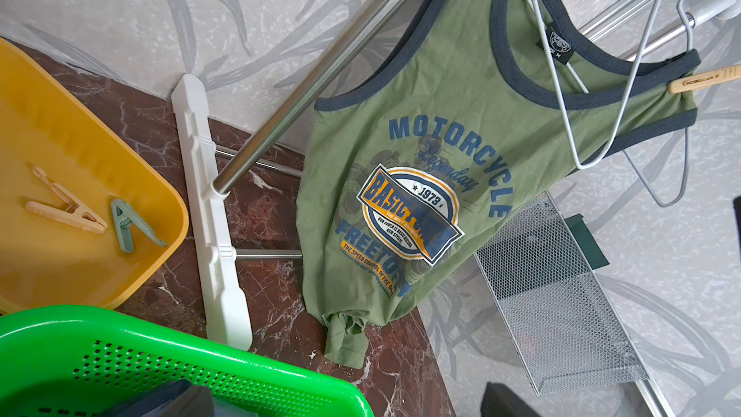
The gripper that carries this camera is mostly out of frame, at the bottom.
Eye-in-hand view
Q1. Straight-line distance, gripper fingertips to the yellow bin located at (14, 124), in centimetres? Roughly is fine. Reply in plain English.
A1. Right now, the yellow bin located at (14, 124) is 41 centimetres from the gripper tips.

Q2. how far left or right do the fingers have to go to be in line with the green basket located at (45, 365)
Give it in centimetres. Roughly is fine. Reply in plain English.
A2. The lateral move that lines the hand up with the green basket located at (45, 365) is 22 centimetres to the left.

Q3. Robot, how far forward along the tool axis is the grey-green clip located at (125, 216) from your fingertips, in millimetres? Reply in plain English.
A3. In the gripper's forward direction, the gap from the tips to the grey-green clip located at (125, 216) measures 225 millimetres.

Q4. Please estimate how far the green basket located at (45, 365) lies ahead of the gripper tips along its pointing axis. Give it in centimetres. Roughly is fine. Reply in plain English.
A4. The axial distance from the jaws to the green basket located at (45, 365) is 8 centimetres.

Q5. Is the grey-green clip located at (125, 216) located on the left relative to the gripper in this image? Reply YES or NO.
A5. YES.

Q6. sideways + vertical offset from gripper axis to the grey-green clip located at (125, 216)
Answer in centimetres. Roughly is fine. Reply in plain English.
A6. The alignment correction needed for the grey-green clip located at (125, 216) in the tool frame is 24 centimetres to the left and 3 centimetres down.

